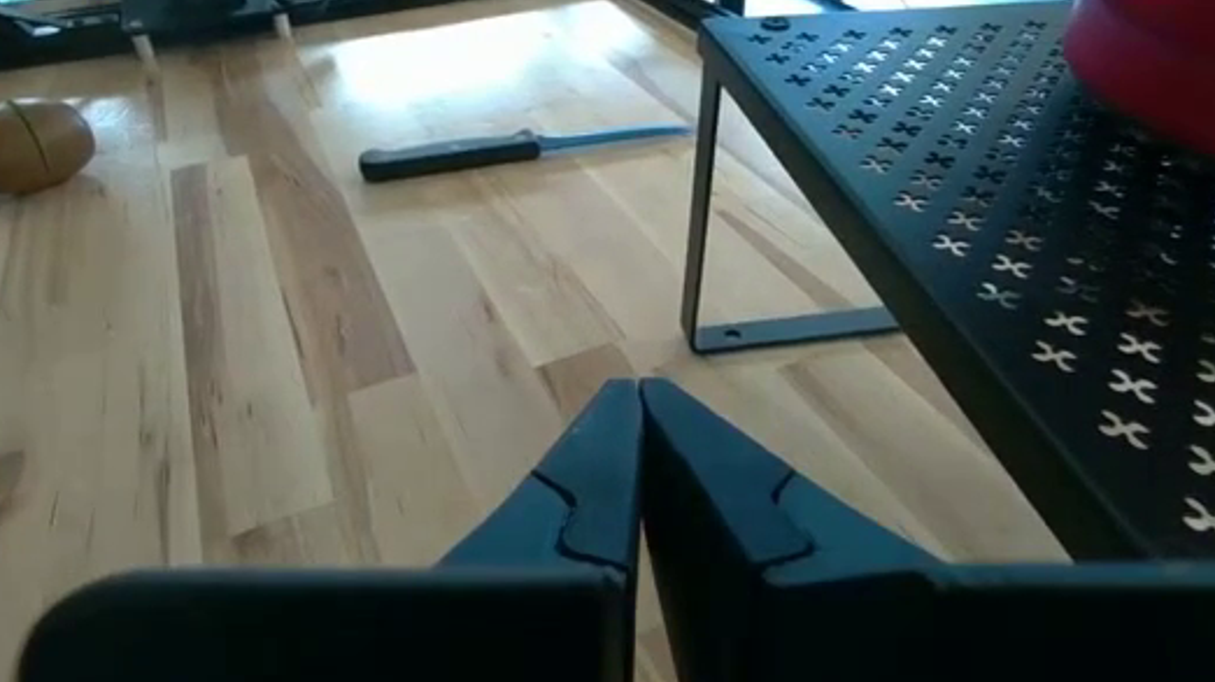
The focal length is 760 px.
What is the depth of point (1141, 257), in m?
0.146
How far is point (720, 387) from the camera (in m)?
0.308
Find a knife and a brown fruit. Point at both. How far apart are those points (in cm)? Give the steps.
Knife: at (464, 154), depth: about 44.7 cm
Brown fruit: at (19, 143), depth: about 41.1 cm
Offset in the image plane: about 24.0 cm
Depth offset = 44.7 - 41.1 = 3.6 cm
Total distance = sqrt(offset in the image plane^2 + depth offset^2) = sqrt(24.0^2 + 3.6^2) = 24.3 cm
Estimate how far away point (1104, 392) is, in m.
0.118
